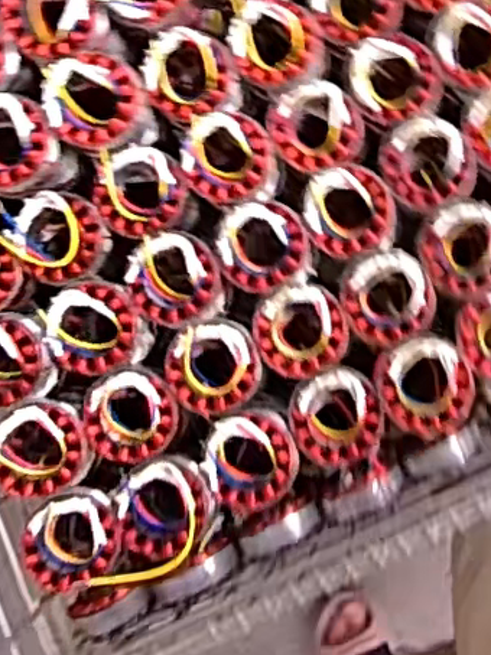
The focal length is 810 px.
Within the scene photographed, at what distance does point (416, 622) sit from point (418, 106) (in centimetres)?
78.0

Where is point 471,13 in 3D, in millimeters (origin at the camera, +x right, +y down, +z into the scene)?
(219, -306, 735)

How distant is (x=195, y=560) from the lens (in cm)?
82.2

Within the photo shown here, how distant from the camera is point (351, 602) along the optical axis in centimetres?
116.2

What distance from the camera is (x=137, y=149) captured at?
0.777 m

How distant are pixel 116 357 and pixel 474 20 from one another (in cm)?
47.1

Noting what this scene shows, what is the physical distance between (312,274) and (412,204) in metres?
0.123

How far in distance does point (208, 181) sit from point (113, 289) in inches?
5.41

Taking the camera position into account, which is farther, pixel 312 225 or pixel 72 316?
pixel 72 316

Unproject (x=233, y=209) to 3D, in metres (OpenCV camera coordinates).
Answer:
(-0.010, -0.112, 0.757)

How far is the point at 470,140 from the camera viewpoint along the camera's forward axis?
74.4 centimetres

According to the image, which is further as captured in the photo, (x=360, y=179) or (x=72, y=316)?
(x=72, y=316)

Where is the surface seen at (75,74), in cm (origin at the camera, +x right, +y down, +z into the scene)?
(-15.2, -23.2, 73.7)

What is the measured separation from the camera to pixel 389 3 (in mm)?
749

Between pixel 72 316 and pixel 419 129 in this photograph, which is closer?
pixel 419 129

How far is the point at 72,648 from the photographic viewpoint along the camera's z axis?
83.7 cm

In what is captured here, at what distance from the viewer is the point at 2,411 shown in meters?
0.806

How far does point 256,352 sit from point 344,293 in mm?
100

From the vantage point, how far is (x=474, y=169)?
0.742 m

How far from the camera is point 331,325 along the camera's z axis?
77.0 centimetres

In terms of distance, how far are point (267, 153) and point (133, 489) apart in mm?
335
